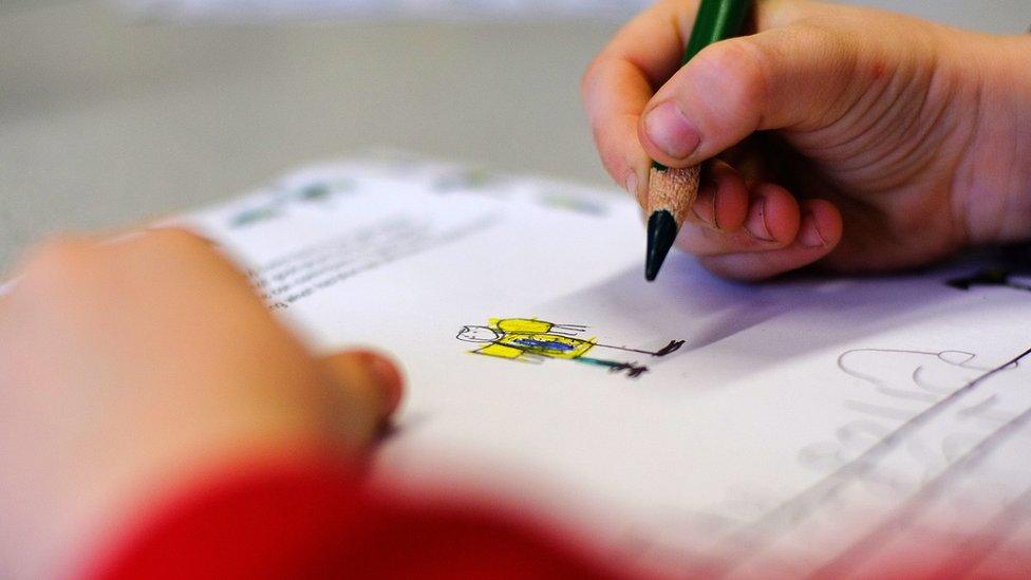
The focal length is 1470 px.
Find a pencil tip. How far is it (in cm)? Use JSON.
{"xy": [658, 241], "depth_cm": 26.4}
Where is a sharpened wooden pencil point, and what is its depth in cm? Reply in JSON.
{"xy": [668, 211], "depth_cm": 26.6}
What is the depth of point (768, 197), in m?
0.30
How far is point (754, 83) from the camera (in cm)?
26.3
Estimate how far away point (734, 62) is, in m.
0.26
